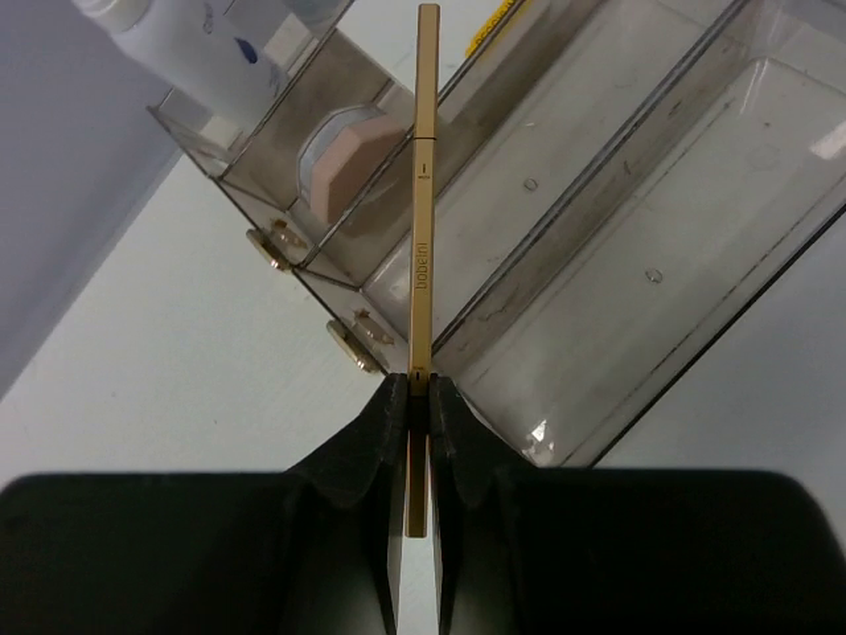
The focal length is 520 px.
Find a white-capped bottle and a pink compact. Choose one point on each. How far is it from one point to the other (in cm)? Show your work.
White-capped bottle: at (173, 60), depth: about 24.1 cm
Pink compact: at (346, 171), depth: about 25.4 cm
Gap across the image: about 9.4 cm
Depth gap = 25.4 - 24.1 = 1.3 cm
Straight-line distance = sqrt(gap across the image^2 + depth gap^2) = sqrt(9.4^2 + 1.3^2) = 9.5 cm
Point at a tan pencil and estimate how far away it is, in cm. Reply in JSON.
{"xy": [423, 199], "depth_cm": 14.9}
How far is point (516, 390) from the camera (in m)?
0.27
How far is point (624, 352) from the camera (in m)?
0.25
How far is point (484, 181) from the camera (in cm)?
29.2
